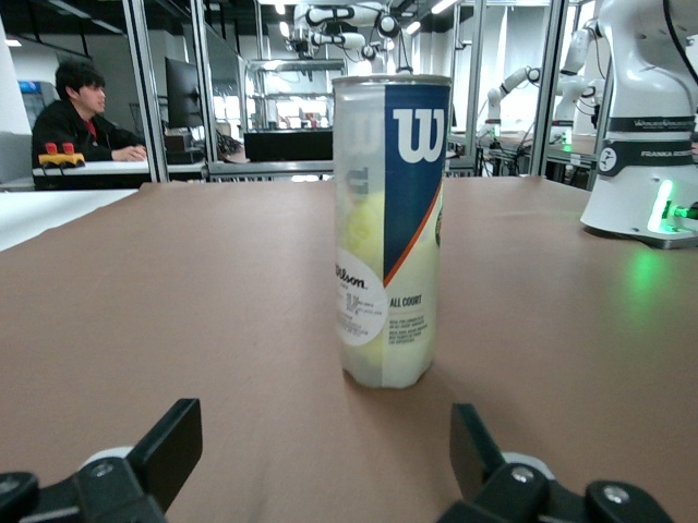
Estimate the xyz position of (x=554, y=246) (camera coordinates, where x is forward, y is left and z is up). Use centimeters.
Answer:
(63.7, -30.6, 2.9)

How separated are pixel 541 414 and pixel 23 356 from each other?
0.420 m

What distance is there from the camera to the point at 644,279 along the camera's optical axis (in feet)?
1.666

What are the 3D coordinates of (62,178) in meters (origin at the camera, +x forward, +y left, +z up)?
(1.819, 1.258, 0.383)

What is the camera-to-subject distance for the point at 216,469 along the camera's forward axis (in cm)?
24.4

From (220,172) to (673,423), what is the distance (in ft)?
5.875

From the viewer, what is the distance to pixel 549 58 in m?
1.223

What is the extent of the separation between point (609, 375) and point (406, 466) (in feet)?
0.621

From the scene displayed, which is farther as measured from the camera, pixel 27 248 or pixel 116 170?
pixel 116 170

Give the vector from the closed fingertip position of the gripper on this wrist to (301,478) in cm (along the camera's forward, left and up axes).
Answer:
(7.3, 1.8, -5.8)

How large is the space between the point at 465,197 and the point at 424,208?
796 mm

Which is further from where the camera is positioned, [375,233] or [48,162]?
[48,162]

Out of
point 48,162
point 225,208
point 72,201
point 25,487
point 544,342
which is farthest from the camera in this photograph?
point 48,162

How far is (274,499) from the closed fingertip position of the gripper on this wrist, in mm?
92

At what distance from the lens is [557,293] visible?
0.474m

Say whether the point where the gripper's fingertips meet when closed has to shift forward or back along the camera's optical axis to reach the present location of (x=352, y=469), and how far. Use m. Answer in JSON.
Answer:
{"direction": "forward", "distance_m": 0.079}

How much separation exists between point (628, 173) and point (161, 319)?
67.8cm

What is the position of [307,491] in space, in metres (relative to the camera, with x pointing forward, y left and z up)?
(0.228, 0.025, -0.123)

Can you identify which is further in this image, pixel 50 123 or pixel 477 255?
pixel 50 123

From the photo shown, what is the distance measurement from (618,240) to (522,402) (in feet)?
1.618

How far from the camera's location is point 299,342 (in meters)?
0.380

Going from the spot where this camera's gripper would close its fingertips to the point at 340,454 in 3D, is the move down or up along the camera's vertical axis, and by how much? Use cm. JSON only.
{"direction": "down", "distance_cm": 5.1}

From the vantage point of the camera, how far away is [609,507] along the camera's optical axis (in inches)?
3.60

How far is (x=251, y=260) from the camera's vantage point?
59.8 cm

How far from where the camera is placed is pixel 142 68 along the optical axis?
111.8 cm

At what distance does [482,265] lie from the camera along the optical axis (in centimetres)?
56.4

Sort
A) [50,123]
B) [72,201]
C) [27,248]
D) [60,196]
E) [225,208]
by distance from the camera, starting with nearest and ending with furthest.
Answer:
1. [27,248]
2. [225,208]
3. [72,201]
4. [60,196]
5. [50,123]
